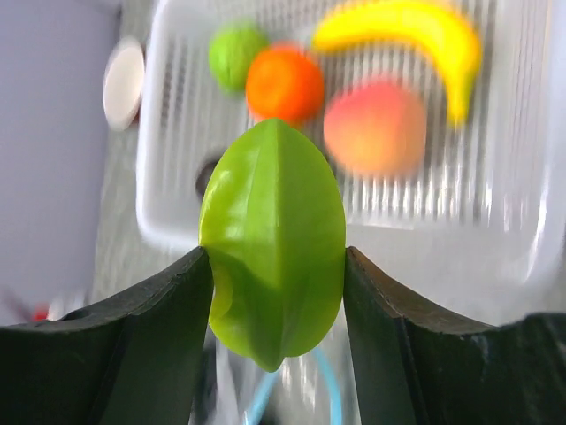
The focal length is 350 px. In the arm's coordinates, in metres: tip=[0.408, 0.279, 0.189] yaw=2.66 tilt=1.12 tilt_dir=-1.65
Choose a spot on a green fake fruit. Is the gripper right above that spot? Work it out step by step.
Green fake fruit: at (271, 226)
Spot straight below the gripper: (277, 253)
Gap right in the image ≈ 0.022 m
Gap up in the image ≈ 0.010 m
Image right, in the arm's axes = (cos(yaw), sin(yaw)) = (cos(2.66), sin(2.66)) = (-0.886, 0.463)
Image up, in the arm's axes = (-sin(yaw), cos(yaw)) = (-0.463, -0.886)
Move = gap right × image right + gap up × image up = 0.022 × (-0.886, 0.463) + 0.010 × (-0.463, -0.886) = (-0.024, 0.001) m
New position = tip + move = (0.408, 0.279) + (-0.024, 0.001) = (0.384, 0.280) m
Distance to move = √((-0.024)² + 0.001²) = 0.024 m
Lined up (within 0.02 m)? 0.024 ≥ 0.02, so no
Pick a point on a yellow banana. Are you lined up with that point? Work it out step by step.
Yellow banana: at (427, 26)
Spot straight below the gripper: (277, 253)
Gap right in the image ≈ 0.028 m
Gap up in the image ≈ 0.160 m
Image right, in the arm's axes = (cos(yaw), sin(yaw)) = (cos(2.66), sin(2.66)) = (-0.886, 0.463)
Image up, in the arm's axes = (-sin(yaw), cos(yaw)) = (-0.463, -0.886)
Move = gap right × image right + gap up × image up = 0.028 × (-0.886, 0.463) + 0.160 × (-0.463, -0.886) = (-0.099, -0.129) m
New position = tip + move = (0.408, 0.279) + (-0.099, -0.129) = (0.309, 0.150) m
Distance to move = √((-0.099)² + (-0.129)²) = 0.163 m
Lined up (within 0.02 m)? 0.163 ≥ 0.02, so no
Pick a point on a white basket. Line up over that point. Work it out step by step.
White basket: at (478, 183)
Spot straight below the gripper: (277, 253)
Gap right in the image ≈ 0.047 m
Gap up in the image ≈ 0.050 m
Image right, in the arm's axes = (cos(yaw), sin(yaw)) = (cos(2.66), sin(2.66)) = (-0.886, 0.463)
Image up, in the arm's axes = (-sin(yaw), cos(yaw)) = (-0.463, -0.886)
Move = gap right × image right + gap up × image up = 0.047 × (-0.886, 0.463) + 0.050 × (-0.463, -0.886) = (-0.065, -0.023) m
New position = tip + move = (0.408, 0.279) + (-0.065, -0.023) = (0.343, 0.256) m
Distance to move = √((-0.065)² + (-0.023)²) = 0.069 m
Lined up to begin with (within 0.02 m)? 0.069 ≥ 0.02, so no
